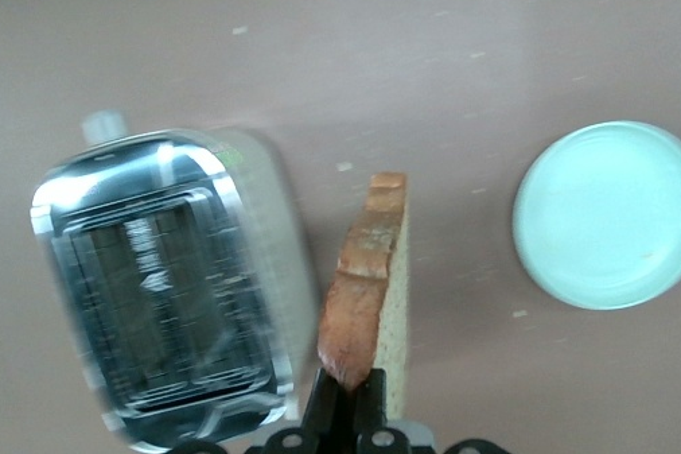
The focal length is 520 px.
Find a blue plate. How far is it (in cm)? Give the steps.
Location: (613, 212)
Edges: (612, 123), (612, 307)
Size in the image = 307 - 123 = 184 px
Real size ≈ 19.6 cm
Depth = focal length · real size / size in the image = 520 · 19.6 / 184 = 55.4 cm
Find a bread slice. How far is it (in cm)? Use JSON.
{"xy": [365, 319], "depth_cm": 15.4}
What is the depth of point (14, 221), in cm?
57.3
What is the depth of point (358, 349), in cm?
15.1
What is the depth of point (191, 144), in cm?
37.6
